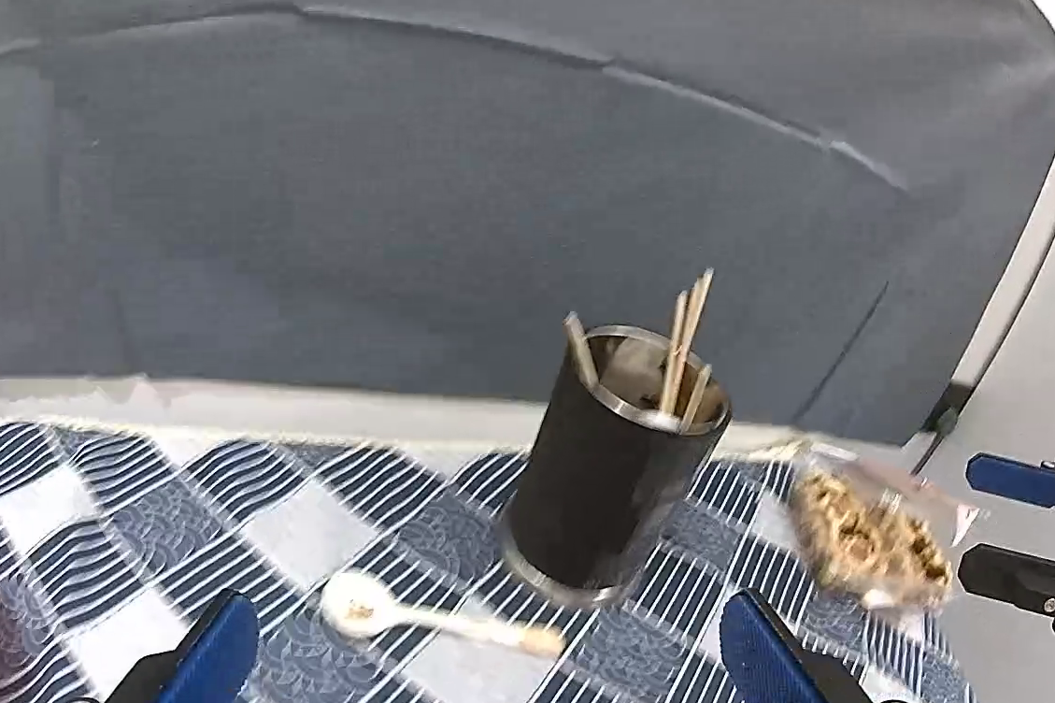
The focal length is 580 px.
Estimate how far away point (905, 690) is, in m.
0.360
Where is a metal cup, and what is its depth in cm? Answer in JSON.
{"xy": [609, 468], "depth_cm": 31.1}
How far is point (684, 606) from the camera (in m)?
0.398
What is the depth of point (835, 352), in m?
0.529
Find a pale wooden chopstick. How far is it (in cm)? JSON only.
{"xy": [583, 367], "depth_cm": 30.9}
